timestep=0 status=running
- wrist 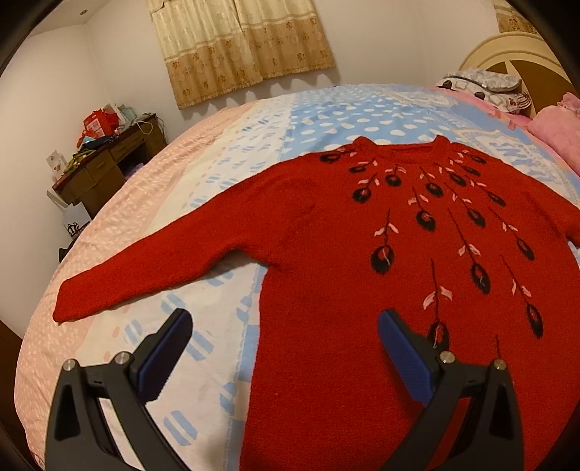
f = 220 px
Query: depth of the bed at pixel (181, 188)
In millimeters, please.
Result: 384 millimeters
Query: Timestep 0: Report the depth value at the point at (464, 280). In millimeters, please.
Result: 129 millimeters
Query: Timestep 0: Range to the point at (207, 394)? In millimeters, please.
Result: 128 millimeters
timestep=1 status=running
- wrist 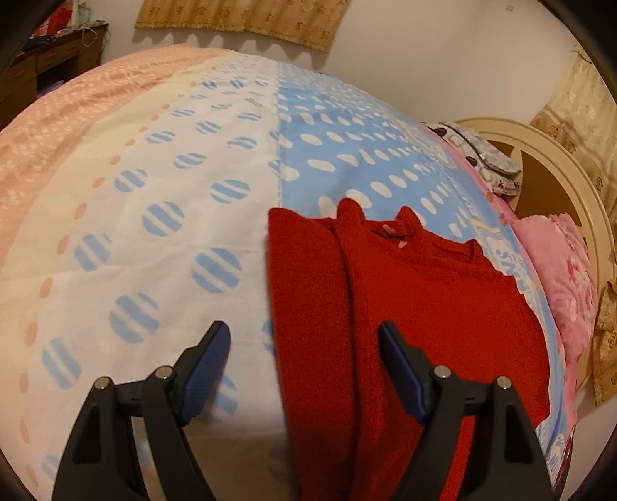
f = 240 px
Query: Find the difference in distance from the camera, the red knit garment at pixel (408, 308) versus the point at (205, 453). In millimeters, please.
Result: 77 millimeters
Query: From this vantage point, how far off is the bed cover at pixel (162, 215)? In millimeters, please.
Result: 141 millimeters
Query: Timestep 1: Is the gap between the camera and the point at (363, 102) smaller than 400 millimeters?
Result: No
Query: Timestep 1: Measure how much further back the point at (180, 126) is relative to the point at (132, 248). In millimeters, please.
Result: 85 millimeters
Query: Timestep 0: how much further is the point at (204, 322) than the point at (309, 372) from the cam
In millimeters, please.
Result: 51 millimeters
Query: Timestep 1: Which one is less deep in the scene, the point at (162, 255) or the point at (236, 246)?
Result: The point at (162, 255)
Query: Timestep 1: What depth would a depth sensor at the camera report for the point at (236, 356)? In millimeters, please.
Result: 113 millimeters
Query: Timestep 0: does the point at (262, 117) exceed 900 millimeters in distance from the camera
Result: No
